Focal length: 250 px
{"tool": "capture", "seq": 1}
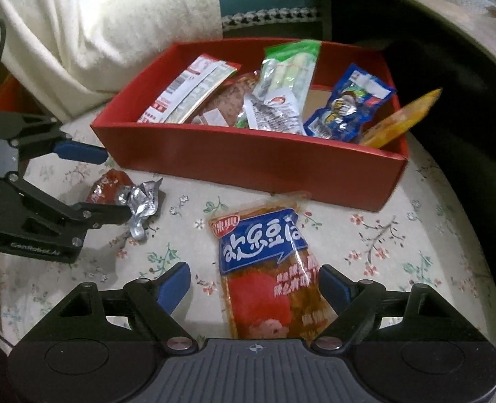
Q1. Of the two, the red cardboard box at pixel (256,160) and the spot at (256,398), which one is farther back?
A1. the red cardboard box at pixel (256,160)

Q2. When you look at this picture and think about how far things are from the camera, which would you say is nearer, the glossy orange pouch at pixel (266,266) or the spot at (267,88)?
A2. the glossy orange pouch at pixel (266,266)

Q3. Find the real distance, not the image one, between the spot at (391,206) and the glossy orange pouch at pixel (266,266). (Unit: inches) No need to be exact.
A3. 5 inches

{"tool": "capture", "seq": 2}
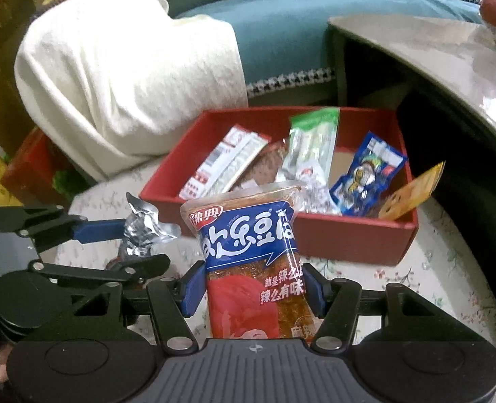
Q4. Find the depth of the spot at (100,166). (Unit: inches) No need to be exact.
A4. 16 inches

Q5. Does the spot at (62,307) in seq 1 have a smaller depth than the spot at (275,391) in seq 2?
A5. nope

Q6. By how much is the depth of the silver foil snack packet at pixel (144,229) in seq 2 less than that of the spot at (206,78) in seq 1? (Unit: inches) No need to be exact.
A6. 3 inches

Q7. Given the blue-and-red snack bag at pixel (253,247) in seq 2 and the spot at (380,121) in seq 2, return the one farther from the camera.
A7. the spot at (380,121) in seq 2

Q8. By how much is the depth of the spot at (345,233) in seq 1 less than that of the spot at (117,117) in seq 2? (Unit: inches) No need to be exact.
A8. 6 inches

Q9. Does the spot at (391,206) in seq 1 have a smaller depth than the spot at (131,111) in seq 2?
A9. yep

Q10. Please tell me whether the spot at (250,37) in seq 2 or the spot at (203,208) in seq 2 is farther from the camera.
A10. the spot at (250,37) in seq 2

